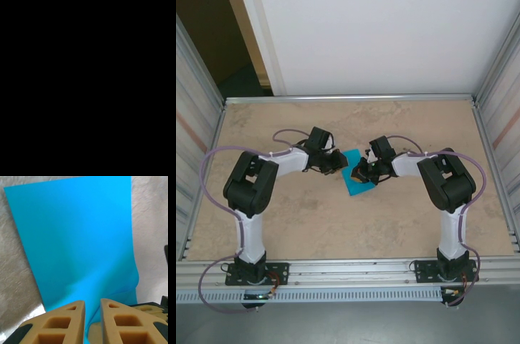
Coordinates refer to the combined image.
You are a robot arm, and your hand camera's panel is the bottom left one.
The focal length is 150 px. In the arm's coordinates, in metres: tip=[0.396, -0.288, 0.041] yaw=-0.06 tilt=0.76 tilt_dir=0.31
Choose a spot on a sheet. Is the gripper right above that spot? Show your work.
Sheet: at (76, 236)
Going straight down, the gripper lands at: (72, 293)
Gap right in the image ≈ 0.004 m
Gap up in the image ≈ 0.041 m
Image right, in the arm's axes = (cos(yaw), sin(yaw)) = (cos(-0.06), sin(-0.06)) = (0.998, -0.060)
Image up, in the arm's axes = (-sin(yaw), cos(yaw)) = (0.060, 0.998)
Move = gap right × image right + gap up × image up = 0.004 × (0.998, -0.060) + 0.041 × (0.060, 0.998) = (0.006, 0.041) m
Goal = tip + move = (0.396, -0.288) + (0.006, 0.041) = (0.402, -0.247) m
Length of the move = √(0.006² + 0.041²) = 0.041 m
Lined up (within 0.02 m)? 0.041 ≥ 0.02, so no
